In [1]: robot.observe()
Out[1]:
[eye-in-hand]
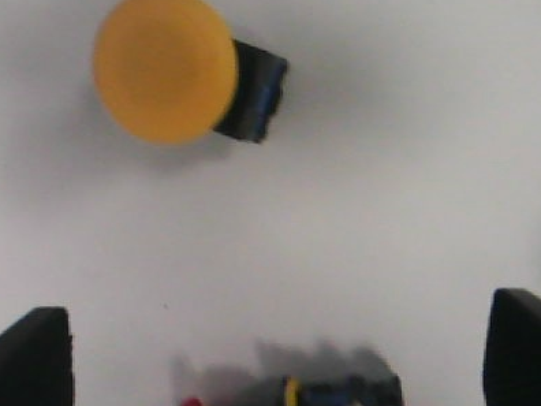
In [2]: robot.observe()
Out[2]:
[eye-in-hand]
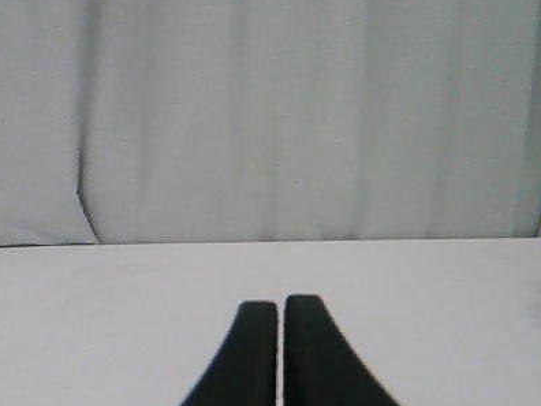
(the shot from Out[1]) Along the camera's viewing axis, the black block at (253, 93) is 8.1 in out.
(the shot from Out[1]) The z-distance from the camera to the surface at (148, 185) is 9.9 in.
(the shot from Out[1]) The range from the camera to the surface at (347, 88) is 9.1 in.
